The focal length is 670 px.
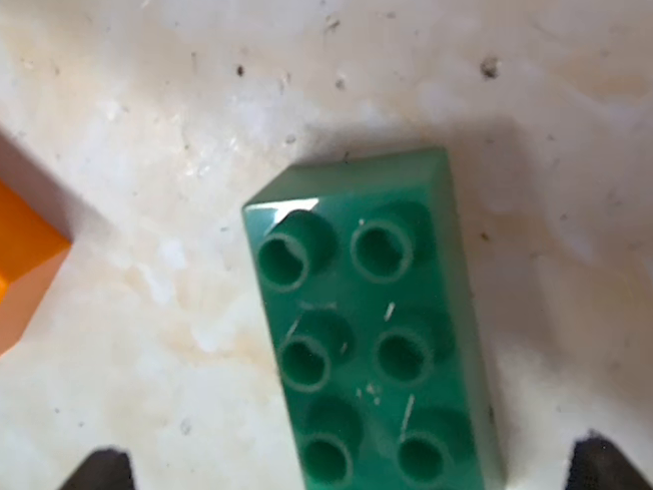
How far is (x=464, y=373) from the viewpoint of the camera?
4.33 inches

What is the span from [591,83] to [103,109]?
0.09 m

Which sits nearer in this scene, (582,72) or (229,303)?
(582,72)

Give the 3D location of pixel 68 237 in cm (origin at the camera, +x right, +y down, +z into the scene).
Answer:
(-5.6, -0.2, 14.9)

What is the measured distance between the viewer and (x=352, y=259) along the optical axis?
10.4 centimetres

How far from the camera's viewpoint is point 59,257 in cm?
14.7

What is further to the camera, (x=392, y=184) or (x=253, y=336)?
(x=253, y=336)

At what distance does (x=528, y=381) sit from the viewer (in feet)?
0.42

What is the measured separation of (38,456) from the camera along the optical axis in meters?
0.17

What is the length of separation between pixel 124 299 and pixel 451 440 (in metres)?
0.08

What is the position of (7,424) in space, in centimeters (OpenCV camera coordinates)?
(-7.7, 3.9, 17.4)

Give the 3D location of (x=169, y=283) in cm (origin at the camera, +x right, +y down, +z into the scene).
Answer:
(-3.2, 0.6, 14.5)

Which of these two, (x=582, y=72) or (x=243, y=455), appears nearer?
(x=582, y=72)

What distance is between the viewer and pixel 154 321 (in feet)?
0.49

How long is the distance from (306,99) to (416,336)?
4.4 cm

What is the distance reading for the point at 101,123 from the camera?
0.449 ft

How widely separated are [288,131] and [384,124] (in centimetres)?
1.8

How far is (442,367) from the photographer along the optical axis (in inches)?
4.31

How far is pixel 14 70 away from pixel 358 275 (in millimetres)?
86

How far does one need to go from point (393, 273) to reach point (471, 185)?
26 mm

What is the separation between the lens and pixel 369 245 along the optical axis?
0.341 feet
